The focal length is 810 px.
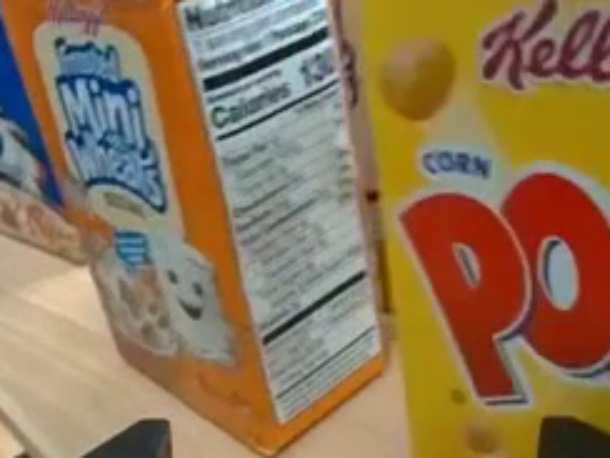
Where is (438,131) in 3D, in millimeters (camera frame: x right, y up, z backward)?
(16, 11, -99)

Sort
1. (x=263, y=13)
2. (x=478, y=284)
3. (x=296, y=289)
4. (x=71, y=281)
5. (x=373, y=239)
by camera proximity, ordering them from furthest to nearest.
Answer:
(x=71, y=281)
(x=373, y=239)
(x=296, y=289)
(x=263, y=13)
(x=478, y=284)

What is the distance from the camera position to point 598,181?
8.6cm

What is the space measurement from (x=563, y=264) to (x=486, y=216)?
0.011 meters

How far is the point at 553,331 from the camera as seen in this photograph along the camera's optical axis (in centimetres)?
9.9

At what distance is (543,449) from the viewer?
10.1cm

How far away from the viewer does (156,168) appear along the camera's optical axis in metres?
0.167

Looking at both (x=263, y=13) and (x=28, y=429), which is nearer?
(x=263, y=13)

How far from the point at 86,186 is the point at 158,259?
31mm

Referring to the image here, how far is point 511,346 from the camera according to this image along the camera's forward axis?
10.5 centimetres

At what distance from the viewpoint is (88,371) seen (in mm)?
237

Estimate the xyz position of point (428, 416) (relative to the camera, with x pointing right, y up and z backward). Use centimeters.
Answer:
(2.0, -3.0, -12.6)

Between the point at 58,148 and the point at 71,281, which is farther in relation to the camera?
the point at 71,281

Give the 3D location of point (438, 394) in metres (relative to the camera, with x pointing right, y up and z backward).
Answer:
(0.020, -0.025, -0.121)

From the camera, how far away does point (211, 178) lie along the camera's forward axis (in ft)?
0.511

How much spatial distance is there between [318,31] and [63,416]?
126mm

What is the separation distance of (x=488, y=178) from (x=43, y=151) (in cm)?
21.1

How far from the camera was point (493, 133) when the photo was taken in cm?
9.3

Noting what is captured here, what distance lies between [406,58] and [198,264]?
0.085 metres

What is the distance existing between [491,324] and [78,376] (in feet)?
0.527

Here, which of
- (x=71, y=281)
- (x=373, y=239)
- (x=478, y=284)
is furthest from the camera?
(x=71, y=281)

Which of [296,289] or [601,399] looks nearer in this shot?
[601,399]

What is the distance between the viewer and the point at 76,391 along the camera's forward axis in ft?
0.750
